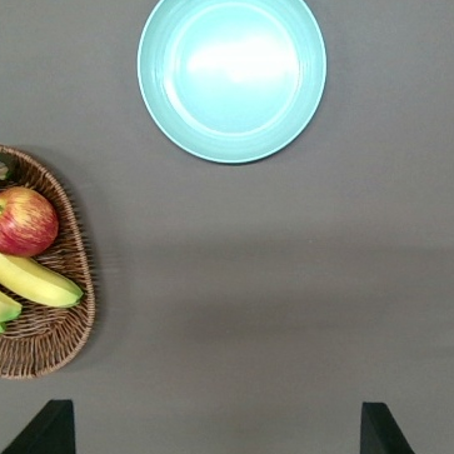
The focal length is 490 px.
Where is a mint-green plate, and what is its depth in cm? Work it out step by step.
Position in the image: (232, 64)
Opposite edges: (136, 65), (327, 65)
Apparent size = 327 - 136 = 191 px
True size ≈ 20.0 cm
Depth = focal length * true size / apparent size = 490 * 20.0 / 191 = 51.3 cm
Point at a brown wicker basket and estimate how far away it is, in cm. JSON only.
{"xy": [66, 323], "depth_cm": 57.1}
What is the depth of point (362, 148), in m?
0.540
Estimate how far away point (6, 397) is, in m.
0.610
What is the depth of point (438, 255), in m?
0.561
